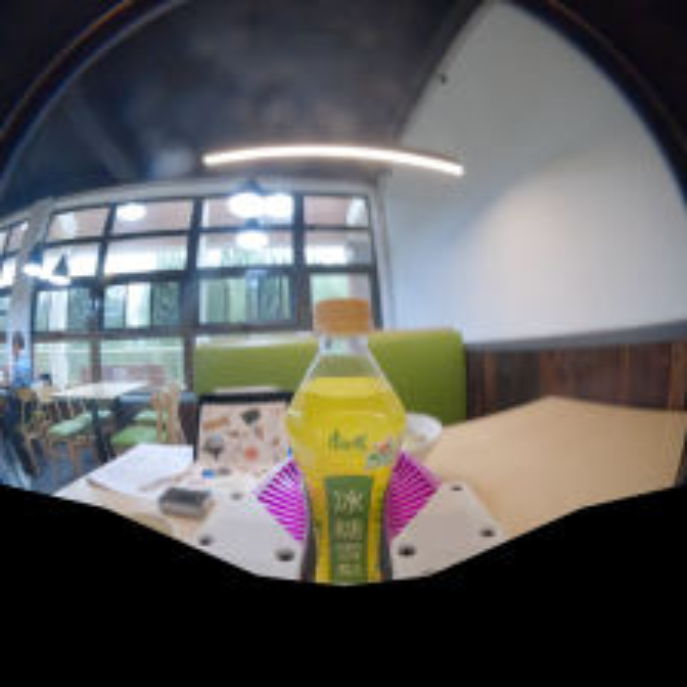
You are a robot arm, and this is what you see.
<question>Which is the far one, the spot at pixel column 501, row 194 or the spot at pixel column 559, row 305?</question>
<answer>The spot at pixel column 501, row 194.</answer>
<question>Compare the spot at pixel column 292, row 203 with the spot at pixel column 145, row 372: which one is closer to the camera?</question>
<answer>the spot at pixel column 145, row 372</answer>
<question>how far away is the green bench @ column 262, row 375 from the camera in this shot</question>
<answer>Its depth is about 114.4 cm.</answer>
